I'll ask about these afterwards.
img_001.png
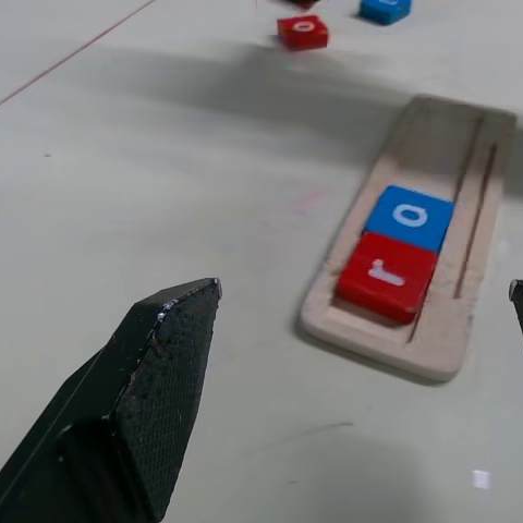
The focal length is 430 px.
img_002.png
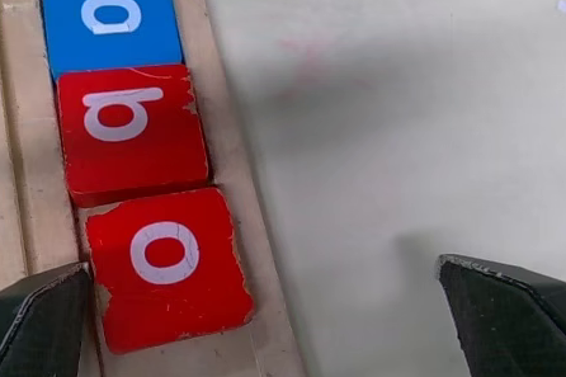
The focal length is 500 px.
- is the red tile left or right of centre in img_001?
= right
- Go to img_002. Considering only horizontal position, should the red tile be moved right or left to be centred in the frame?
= right
